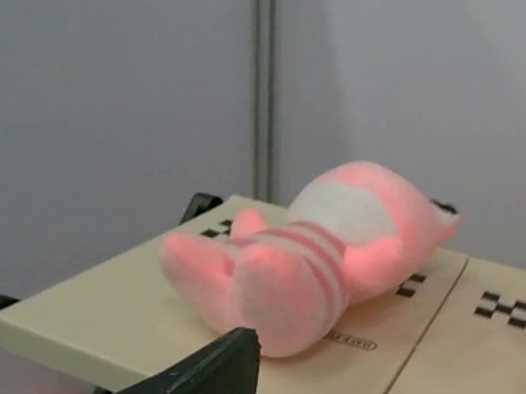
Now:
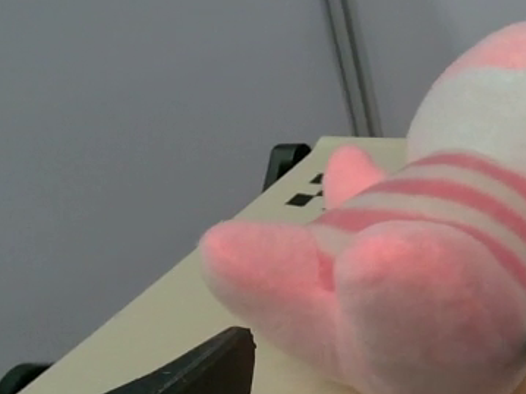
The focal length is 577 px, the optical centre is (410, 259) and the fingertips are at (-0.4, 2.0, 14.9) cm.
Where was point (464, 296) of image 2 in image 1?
[295, 284]
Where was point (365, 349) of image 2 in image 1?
[245, 303]
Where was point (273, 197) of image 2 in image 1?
[192, 228]
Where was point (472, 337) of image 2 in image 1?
[296, 310]
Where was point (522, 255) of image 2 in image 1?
[327, 274]
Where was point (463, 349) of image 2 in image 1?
[291, 315]
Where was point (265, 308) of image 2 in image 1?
[192, 279]
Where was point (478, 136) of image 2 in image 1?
[323, 216]
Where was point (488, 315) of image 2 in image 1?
[305, 301]
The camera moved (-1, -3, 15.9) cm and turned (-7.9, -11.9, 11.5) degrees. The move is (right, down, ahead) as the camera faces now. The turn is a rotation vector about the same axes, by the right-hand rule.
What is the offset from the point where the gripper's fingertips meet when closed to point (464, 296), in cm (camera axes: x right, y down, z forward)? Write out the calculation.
Same point in image 1: (295, 284)
Lens distortion: small
With the camera's turn undone = (295, 284) rotated by (7.9, 11.9, -11.5) degrees = (415, 215)
Disparity in y = 215 - 296 = -81 px
Pixels from centre = 215 - 259 = -44 px
Depth = (focal length * move down - pixels from centre * move ahead) / disparity = (577 * (-3) - (-44) * 15.9) / (-81) = (-1731 - (-699.6)) / (-81) = -1031.4 / (-81) = 12.7 cm
Right of the camera = (x - centre x) * depth / focal length = (464 - 410) * 12.7 / 577 = 1.2 cm
Down from the camera = (y - centre y) * depth / focal length = (296 - 259) * 12.7 / 577 = 0.8 cm
Offset = (right, down, depth) - fingertips = (1.2, 0.8, 12.7) - (-0.4, 2.0, 14.9) = (1.6, -1.2, -2.2) cm
Would closing now pinch that exact spot? no
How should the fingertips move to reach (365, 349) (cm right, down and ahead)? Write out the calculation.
Same point in image 1: (245, 303)
Lens distortion: small
With the camera's turn undone = (245, 303) rotated by (7.9, 11.9, -11.5) degrees = (373, 242)
Disparity in y = 242 - 349 = -107 px
Pixels from centre = 242 - 259 = -17 px
Depth = (focal length * move down - pixels from centre * move ahead) / disparity = (577 * (-3) - (-17) * 15.9) / (-107) = (-1731 - (-270.3)) / (-107) = -1460.7 / (-107) = 13.7 cm
Right of the camera = (x - centre x) * depth / focal length = (365 - 410) * 13.7 / 577 = -1.1 cm
Down from the camera = (y - centre y) * depth / focal length = (349 - 259) * 13.7 / 577 = 2.1 cm
Offset = (right, down, depth) - fingertips = (-1.1, 2.1, 13.7) - (-0.4, 2.0, 14.9) = (-0.7, 0.1, -1.2) cm
Would closing now pinch that exact spot? yes
